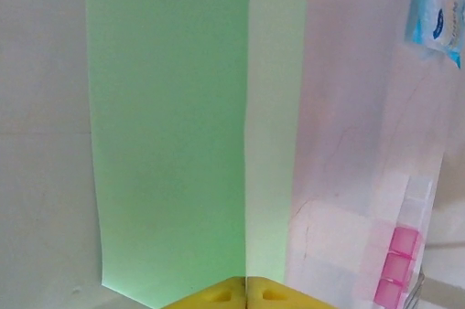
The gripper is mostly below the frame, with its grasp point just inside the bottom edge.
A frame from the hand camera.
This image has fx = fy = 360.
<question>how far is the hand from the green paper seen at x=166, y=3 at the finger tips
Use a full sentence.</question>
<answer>From the end effector fingertips to the green paper seen at x=166, y=3 it is 3.2 in.</answer>
